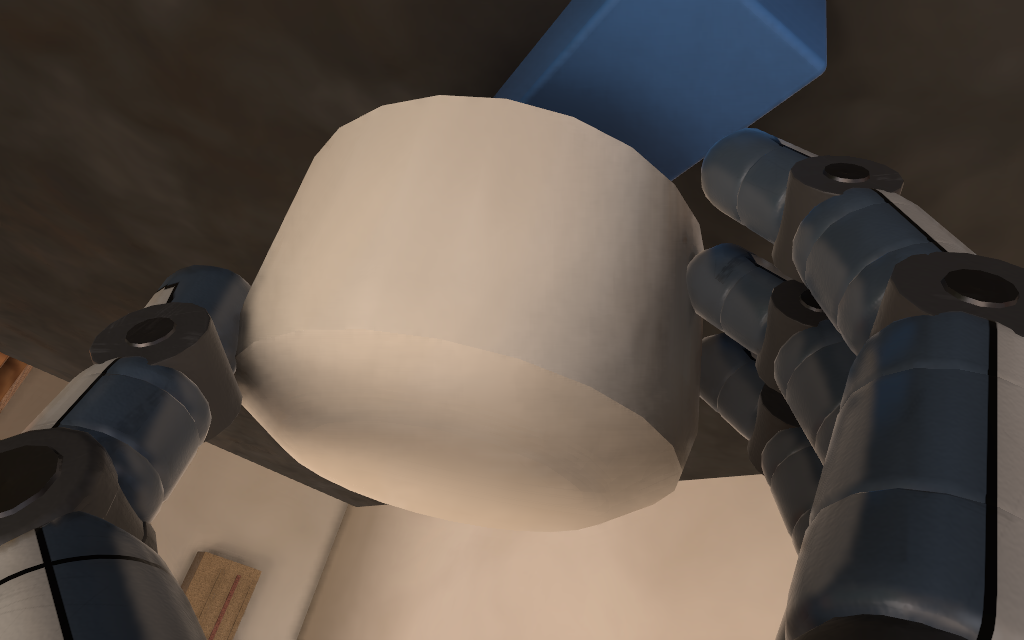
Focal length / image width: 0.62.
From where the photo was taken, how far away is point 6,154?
0.964 ft

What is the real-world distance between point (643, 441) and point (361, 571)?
2024mm

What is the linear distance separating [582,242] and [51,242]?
0.37 meters

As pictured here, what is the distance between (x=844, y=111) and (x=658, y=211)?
3.27 inches

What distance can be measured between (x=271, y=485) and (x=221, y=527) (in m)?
0.19

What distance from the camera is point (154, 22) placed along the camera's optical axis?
0.21 metres

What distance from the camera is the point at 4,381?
1.14 m

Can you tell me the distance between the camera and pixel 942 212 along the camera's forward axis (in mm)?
193

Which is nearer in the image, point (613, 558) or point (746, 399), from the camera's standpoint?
point (746, 399)

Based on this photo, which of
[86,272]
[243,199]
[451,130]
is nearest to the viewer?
[451,130]

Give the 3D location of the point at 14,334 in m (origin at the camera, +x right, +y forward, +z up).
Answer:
(-0.402, 0.518, -0.012)

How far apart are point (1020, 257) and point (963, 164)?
0.154 feet

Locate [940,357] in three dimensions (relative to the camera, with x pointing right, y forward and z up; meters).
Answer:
(0.041, 0.062, -0.004)

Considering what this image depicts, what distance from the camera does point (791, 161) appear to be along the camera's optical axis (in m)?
0.11

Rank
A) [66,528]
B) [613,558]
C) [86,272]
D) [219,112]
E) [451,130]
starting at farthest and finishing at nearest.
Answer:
[613,558], [86,272], [219,112], [451,130], [66,528]

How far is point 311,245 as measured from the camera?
0.12 meters

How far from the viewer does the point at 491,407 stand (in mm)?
105

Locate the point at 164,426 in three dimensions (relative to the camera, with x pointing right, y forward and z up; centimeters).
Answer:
(-5.4, 9.9, -1.6)

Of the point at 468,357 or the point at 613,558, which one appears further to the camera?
the point at 613,558

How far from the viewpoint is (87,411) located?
9.4cm

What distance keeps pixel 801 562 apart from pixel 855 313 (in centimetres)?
4.0

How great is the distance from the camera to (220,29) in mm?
202

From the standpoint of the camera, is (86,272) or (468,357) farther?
(86,272)
